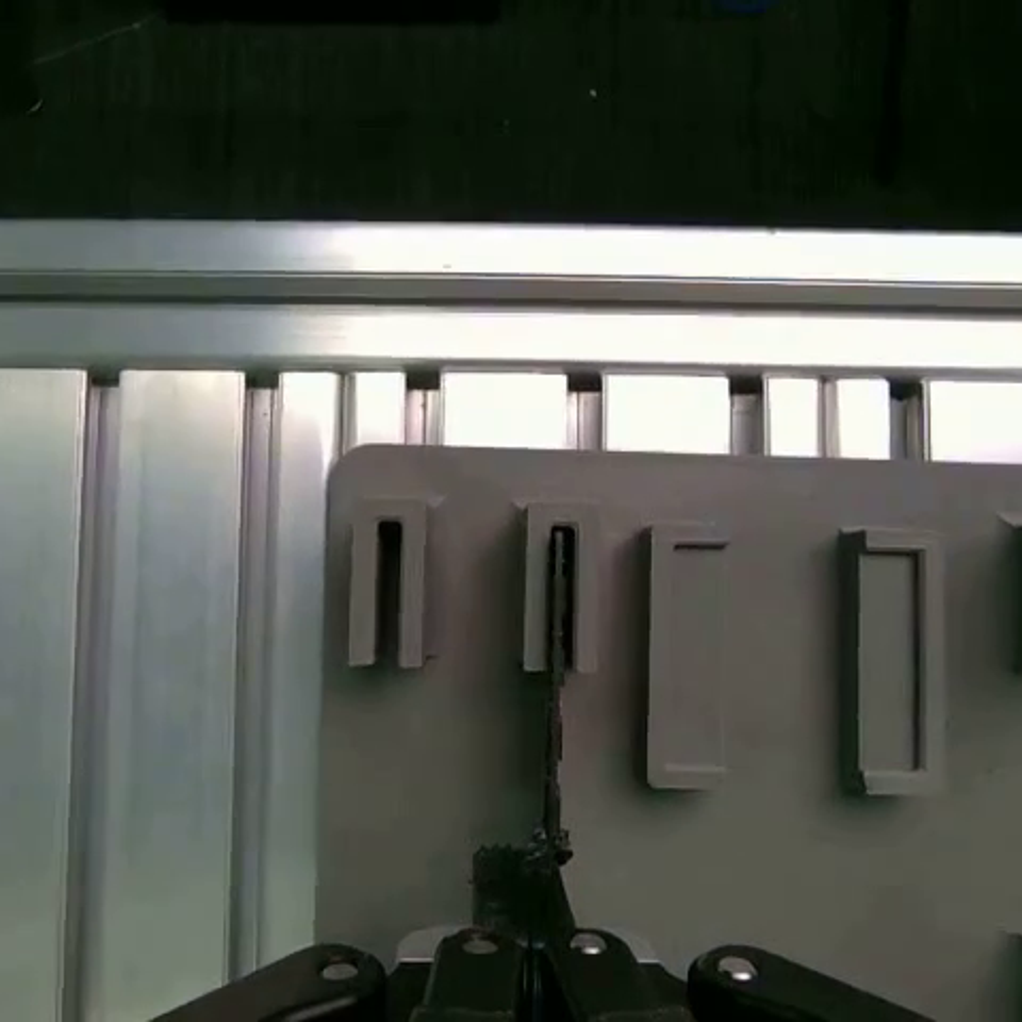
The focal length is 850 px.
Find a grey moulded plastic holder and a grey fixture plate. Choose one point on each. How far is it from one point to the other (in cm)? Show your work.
Grey moulded plastic holder: at (893, 616), depth ≈ 18.7 cm
Grey fixture plate: at (874, 803), depth ≈ 19.4 cm
Gap across the image ≈ 4.4 cm
Depth gap = 19.4 - 18.7 = 0.7 cm
Straight-line distance = √(gap across the image² + depth gap²) = √(4.4² + 0.7²) = 4.5 cm
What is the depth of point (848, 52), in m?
1.057
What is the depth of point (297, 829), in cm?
19.9
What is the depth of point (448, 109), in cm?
104.5
